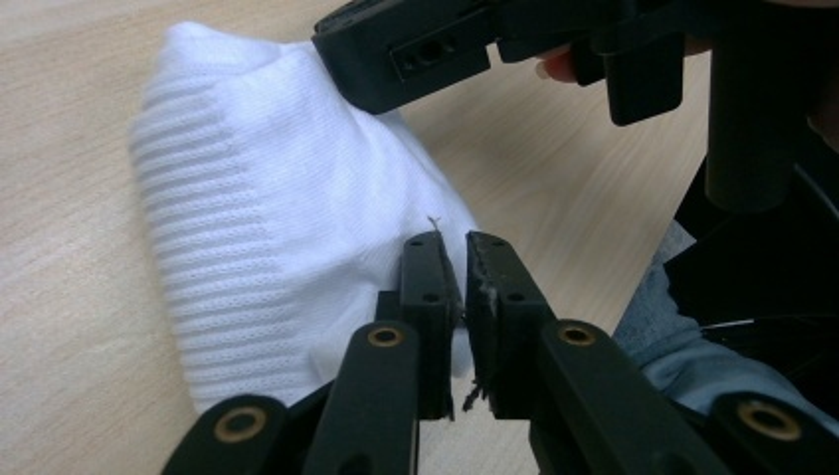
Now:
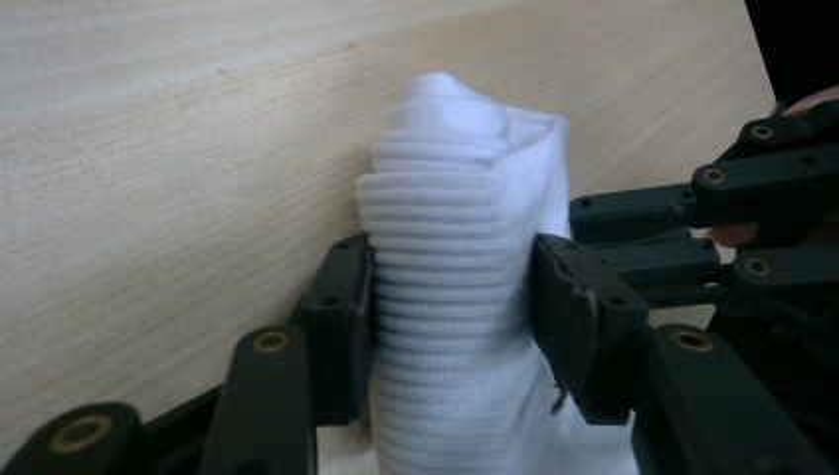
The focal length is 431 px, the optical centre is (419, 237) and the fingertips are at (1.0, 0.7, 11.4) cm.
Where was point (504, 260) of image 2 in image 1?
[253, 176]
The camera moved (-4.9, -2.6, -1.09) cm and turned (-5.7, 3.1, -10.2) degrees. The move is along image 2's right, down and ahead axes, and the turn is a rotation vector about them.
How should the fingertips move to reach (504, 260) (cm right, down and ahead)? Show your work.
Same point in image 1: (253, 176)
Lens distortion: small
With the camera's turn undone = (253, 176) rotated by (5.7, -3.1, 10.2) degrees = (240, 98)
Disparity in x = 240 - 504 = -264 px
Pixels from centre = 240 - 419 = -179 px
Depth = (focal length * move right - pixels from centre * move ahead) / disparity = (431 * (-4.9) - (-179) * (-1.09)) / (-264) = (-2111.9 - 195.11) / (-264) = -2307.01 / (-264) = 8.7 cm
Right of the camera = (x - centre x) * depth / focal length = (504 - 419) * 8.7 / 431 = 1.7 cm
Down from the camera = (y - centre y) * depth / focal length = (260 - 237) * 8.7 / 431 = 0.5 cm
From the fingertips = (right, down, depth) - fingertips = (1.7, 0.5, 8.7) - (1.0, 0.7, 11.4) = (0.7, -0.2, -2.7) cm
Would closing now pinch that exact spot? maybe
